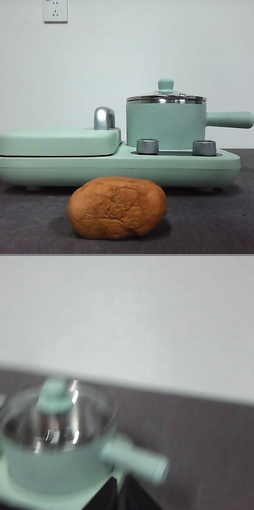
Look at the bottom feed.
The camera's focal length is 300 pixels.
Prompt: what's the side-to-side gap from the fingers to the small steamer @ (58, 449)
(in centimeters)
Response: Left: 7 cm

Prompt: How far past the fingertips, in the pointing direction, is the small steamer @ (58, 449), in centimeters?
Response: Approximately 20 cm

